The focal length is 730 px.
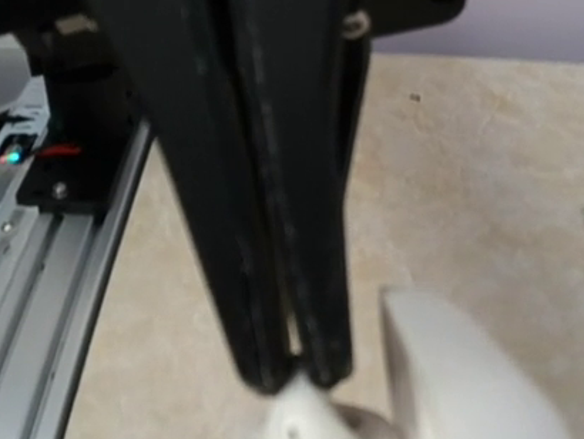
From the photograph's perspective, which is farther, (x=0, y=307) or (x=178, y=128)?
(x=0, y=307)

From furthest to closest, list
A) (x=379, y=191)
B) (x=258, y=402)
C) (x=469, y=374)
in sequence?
(x=379, y=191), (x=258, y=402), (x=469, y=374)

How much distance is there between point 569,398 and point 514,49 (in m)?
0.475

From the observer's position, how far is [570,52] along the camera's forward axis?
2.501 feet

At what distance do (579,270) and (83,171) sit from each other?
0.362 m

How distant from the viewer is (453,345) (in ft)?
0.305

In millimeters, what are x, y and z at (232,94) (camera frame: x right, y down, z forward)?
(-8, -16, 92)

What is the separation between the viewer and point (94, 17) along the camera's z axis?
3.57 inches

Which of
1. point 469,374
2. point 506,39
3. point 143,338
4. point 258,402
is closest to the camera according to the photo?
point 469,374

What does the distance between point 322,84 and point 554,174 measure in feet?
1.693

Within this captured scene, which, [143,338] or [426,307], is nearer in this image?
[426,307]

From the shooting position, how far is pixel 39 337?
0.418 m

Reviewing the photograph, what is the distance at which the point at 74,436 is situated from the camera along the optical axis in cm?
36.7

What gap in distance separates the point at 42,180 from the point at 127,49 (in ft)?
1.510

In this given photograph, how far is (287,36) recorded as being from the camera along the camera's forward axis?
89mm

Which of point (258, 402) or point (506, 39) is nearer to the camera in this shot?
point (258, 402)

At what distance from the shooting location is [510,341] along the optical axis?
42.6 centimetres

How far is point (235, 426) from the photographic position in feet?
1.236

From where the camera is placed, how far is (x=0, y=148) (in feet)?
1.886

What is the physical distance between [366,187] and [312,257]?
1.499 feet

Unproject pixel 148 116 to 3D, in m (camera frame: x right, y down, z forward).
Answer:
(-0.018, -0.013, 0.090)

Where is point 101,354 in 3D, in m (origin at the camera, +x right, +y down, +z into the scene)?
(-0.110, 0.078, 0.411)

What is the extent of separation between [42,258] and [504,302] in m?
0.305
